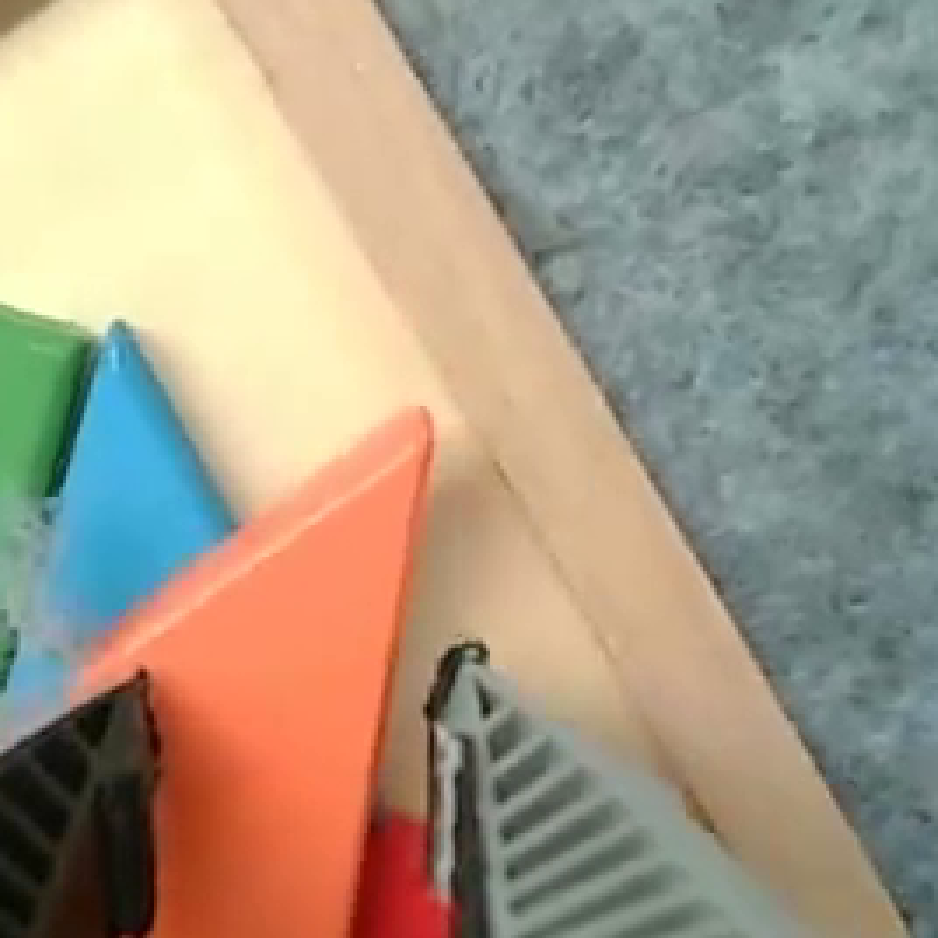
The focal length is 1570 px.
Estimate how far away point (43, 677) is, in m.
0.131
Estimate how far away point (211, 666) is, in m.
0.125
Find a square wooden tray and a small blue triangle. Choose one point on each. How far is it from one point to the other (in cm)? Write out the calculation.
Square wooden tray: pixel (85, 75), depth ≈ 12.8 cm
Small blue triangle: pixel (141, 512), depth ≈ 12.9 cm
Difference across the image ≈ 3.6 cm
Depth difference = 12.9 − 12.8 = 0.1 cm
Total distance = √(difference across the image² + depth difference²) = √(3.6² + 0.1²) = 3.6 cm
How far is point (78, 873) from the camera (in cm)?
11.0
